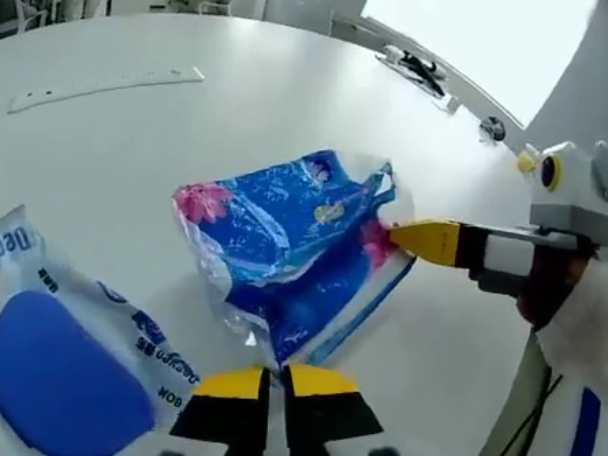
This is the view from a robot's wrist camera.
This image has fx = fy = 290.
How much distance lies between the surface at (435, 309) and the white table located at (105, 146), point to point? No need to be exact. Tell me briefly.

About 14 in.

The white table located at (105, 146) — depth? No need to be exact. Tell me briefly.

Its depth is about 9 in.

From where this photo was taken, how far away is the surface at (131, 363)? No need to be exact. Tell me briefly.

I'd say 5 in.

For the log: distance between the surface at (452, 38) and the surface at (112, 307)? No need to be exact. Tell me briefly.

roughly 102 in

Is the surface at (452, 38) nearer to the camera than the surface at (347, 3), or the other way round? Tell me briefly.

Going with the surface at (452, 38).

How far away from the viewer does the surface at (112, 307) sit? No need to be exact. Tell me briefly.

Around 5 in.

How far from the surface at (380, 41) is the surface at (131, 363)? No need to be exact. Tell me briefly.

~102 in

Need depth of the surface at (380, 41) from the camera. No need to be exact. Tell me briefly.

I'd say 78 in.

